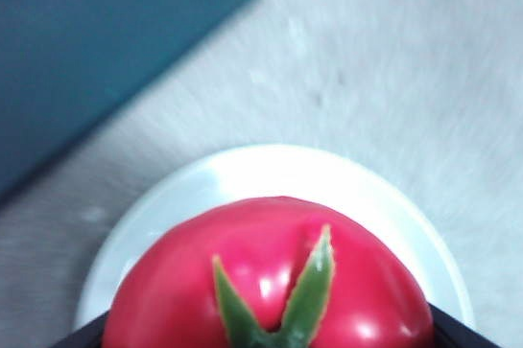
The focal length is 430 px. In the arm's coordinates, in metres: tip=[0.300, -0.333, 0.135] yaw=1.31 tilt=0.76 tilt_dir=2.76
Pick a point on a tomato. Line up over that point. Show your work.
Tomato: at (270, 320)
Spot straight below the gripper: (276, 310)
Gap right in the picture ≈ -0.005 m
Gap up in the picture ≈ -0.008 m
Picture right, in the arm's axes = (cos(yaw), sin(yaw)) = (cos(1.31), sin(1.31)) = (0.258, 0.966)
Picture up, in the arm's axes = (-sin(yaw), cos(yaw)) = (-0.966, 0.258)
Move = gap right · picture right + gap up · picture up = -0.005 · (0.258, 0.966) + (-0.008) · (-0.966, 0.258) = (0.006, -0.007) m
Target = tip + move = (0.300, -0.333) + (0.006, -0.007) = (0.306, -0.340) m
Length of the move = √(0.006² + (-0.007)²) = 0.009 m
Lined up before the move (within 0.02 m)? 0.009 < 0.02, so yes
